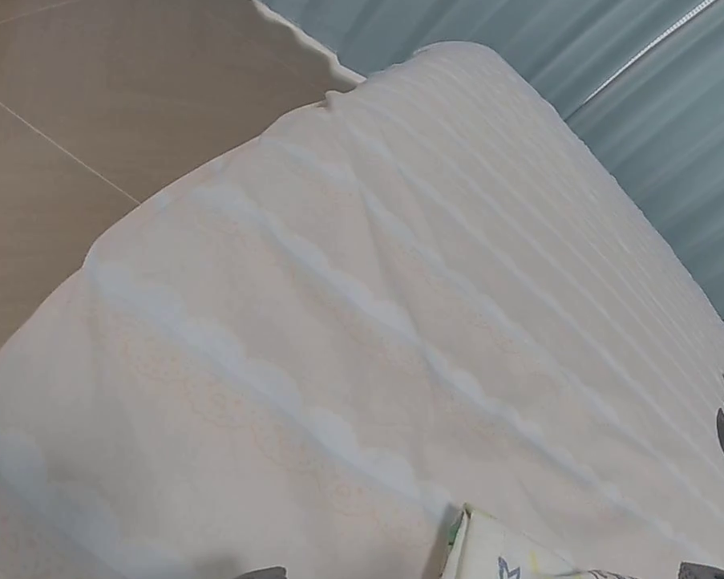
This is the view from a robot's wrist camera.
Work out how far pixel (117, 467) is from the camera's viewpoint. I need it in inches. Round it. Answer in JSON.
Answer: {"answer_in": 5}
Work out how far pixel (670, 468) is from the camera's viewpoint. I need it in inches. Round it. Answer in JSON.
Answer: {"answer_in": 12}
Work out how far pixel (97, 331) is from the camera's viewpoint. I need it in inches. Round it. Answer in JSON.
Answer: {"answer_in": 6}
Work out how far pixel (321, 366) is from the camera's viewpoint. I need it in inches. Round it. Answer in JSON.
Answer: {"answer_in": 7}
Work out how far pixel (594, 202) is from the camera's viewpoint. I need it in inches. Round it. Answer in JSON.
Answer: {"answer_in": 27}
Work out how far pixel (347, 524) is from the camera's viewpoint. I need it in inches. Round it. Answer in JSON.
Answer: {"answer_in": 6}
